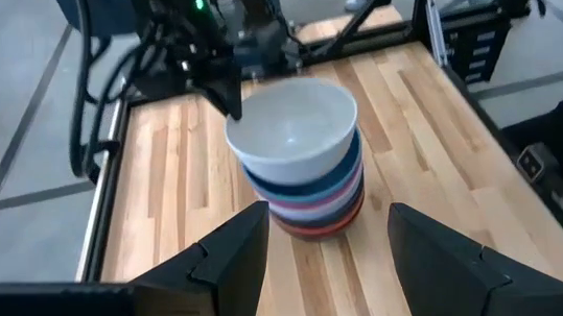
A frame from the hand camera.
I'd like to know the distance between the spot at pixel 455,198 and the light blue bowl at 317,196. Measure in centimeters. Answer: 30.0 cm
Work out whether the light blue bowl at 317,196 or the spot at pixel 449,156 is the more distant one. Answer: the spot at pixel 449,156
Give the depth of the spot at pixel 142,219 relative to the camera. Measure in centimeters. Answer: 63.8 cm
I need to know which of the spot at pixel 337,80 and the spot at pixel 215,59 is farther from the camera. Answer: the spot at pixel 337,80
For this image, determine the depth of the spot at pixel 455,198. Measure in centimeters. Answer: 54.7 cm
